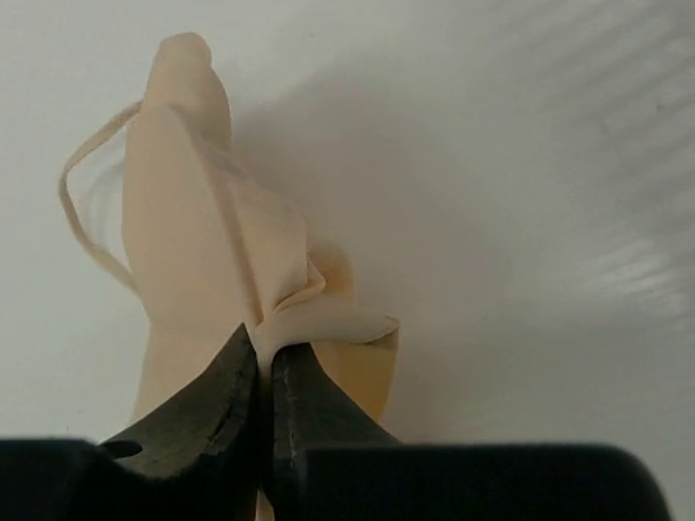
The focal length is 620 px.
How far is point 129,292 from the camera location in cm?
26.8

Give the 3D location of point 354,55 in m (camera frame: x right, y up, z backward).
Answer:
(0.002, 0.081, -0.242)

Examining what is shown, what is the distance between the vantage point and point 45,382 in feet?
0.92

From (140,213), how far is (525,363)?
5.19 inches

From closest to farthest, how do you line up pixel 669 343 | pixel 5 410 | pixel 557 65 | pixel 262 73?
pixel 669 343
pixel 557 65
pixel 262 73
pixel 5 410

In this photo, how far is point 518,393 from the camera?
0.675 ft

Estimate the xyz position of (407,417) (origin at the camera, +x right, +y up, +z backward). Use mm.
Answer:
(21, -55, -218)

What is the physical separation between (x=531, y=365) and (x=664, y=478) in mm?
48

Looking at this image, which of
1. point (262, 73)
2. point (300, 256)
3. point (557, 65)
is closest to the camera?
point (300, 256)

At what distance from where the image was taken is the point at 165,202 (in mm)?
170

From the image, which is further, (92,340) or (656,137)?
(92,340)

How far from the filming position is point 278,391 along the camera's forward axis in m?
0.10

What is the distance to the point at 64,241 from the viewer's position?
0.940 ft

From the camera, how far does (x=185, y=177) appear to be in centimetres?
16.3

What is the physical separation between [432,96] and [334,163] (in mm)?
44

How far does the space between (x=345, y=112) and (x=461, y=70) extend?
4.6cm

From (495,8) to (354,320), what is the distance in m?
0.14

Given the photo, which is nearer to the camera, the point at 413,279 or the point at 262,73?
the point at 413,279

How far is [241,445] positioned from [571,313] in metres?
0.15

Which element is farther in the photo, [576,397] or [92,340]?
[92,340]

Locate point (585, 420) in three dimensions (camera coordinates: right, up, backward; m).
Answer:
(0.074, -0.050, -0.198)

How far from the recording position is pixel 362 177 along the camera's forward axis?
23.5 centimetres

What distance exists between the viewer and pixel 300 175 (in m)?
0.24
